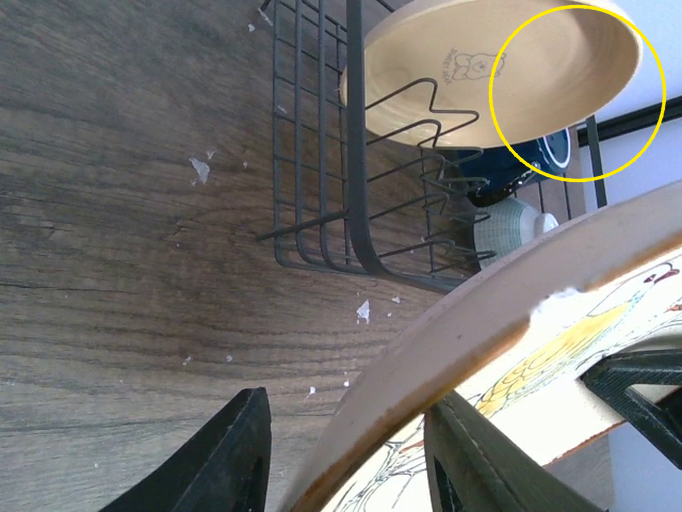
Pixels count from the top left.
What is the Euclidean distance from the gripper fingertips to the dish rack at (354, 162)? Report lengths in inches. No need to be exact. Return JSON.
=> {"answer_in": 5}
